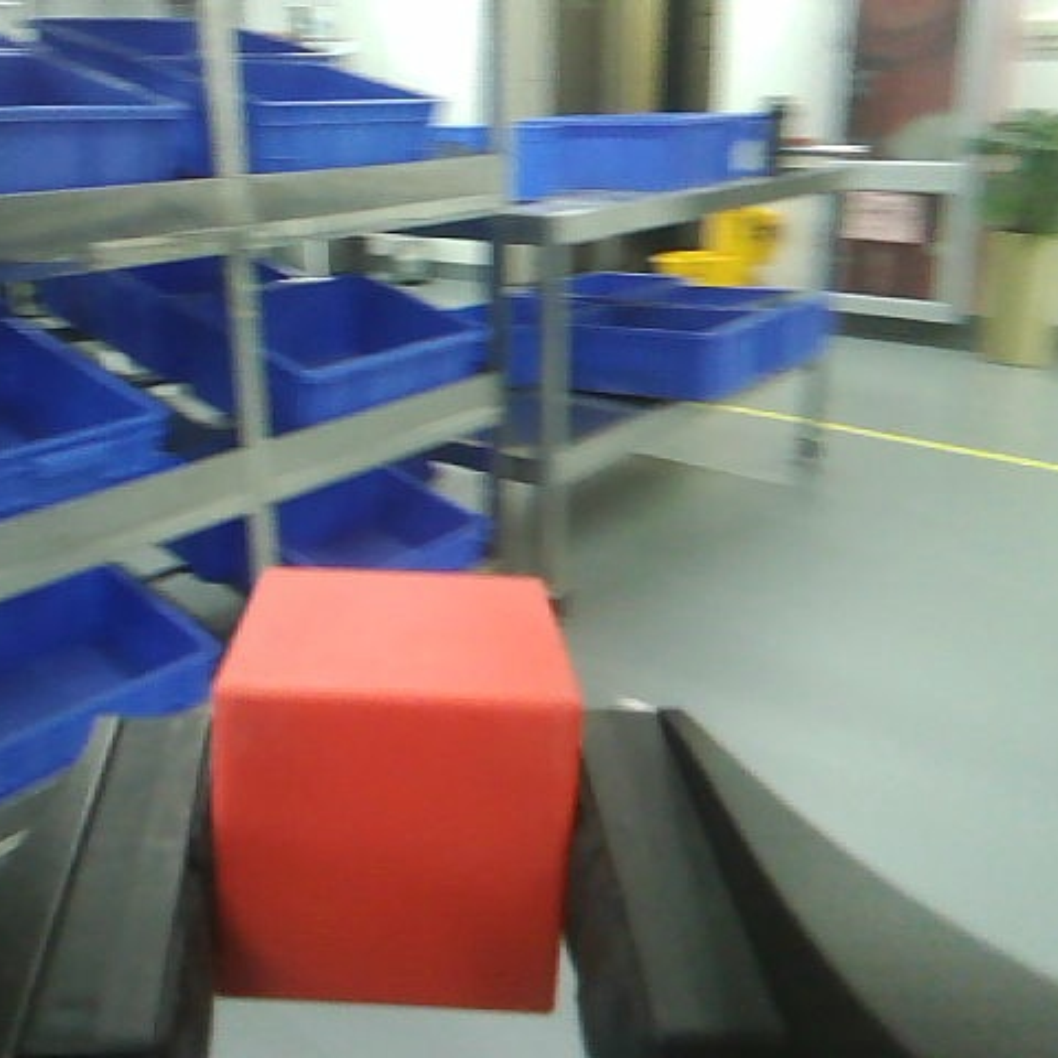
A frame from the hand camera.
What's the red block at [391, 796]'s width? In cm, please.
The breadth of the red block at [391, 796] is about 3.2 centimeters.
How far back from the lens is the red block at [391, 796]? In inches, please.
The red block at [391, 796] appears at a camera distance of 3.8 inches.
